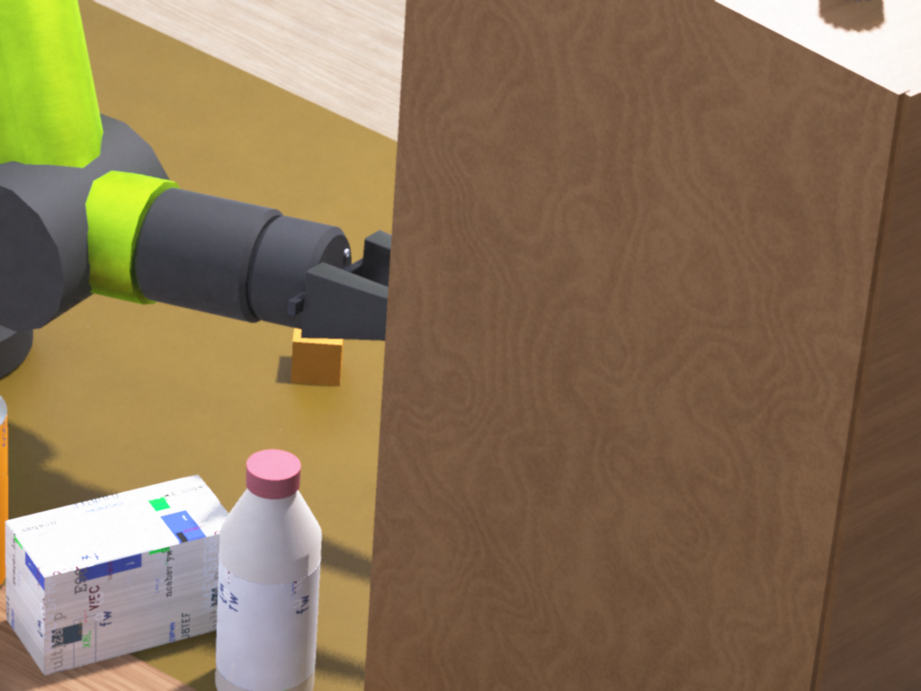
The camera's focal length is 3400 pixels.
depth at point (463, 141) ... 165 cm
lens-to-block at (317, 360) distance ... 222 cm
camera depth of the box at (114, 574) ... 194 cm
